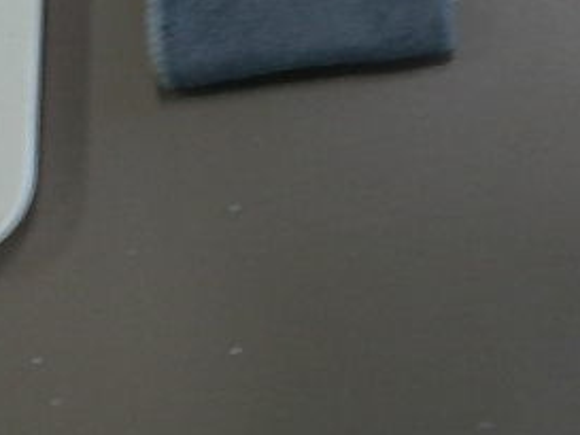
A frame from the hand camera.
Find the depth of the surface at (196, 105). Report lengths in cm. 40.4 cm
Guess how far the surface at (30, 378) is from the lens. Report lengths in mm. 398 mm
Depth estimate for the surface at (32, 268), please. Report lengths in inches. 16.0 in
